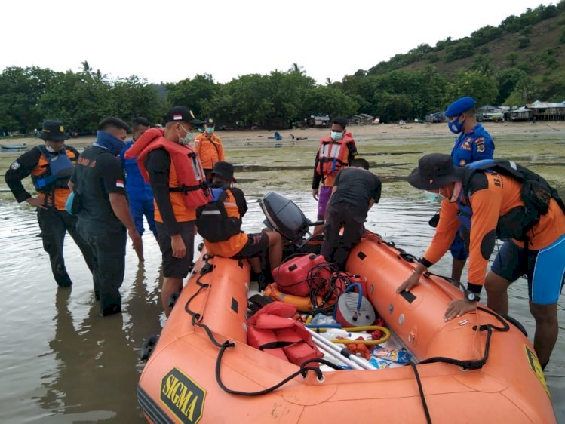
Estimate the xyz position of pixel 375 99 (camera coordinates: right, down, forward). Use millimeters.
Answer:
(10065, -12234, 44615)

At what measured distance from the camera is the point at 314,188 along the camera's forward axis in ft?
18.5

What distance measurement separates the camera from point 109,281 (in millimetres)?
3437

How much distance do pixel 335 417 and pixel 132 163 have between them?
12.7 feet

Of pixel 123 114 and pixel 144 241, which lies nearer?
pixel 144 241

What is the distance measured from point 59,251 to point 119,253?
983mm

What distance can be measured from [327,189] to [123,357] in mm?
3268

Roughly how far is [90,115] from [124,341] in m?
37.7

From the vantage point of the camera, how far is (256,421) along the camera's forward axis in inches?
63.5

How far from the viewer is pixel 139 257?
452cm

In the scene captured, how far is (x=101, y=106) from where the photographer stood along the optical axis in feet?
119

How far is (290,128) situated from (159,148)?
37.0m

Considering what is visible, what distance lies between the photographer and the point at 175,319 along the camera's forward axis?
8.09ft

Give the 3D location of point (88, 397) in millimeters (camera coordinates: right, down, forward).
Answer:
(-1173, 1125, 2491)

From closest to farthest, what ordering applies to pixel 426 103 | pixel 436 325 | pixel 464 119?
pixel 436 325, pixel 464 119, pixel 426 103

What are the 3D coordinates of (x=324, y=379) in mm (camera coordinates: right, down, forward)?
(180, 713, 1757)

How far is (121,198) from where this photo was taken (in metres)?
3.27

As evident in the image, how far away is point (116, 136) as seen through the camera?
341cm

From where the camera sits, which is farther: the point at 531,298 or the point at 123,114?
the point at 123,114

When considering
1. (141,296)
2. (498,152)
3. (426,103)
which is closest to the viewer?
(141,296)

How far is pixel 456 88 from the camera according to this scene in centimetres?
4292

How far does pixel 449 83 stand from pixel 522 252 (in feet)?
170
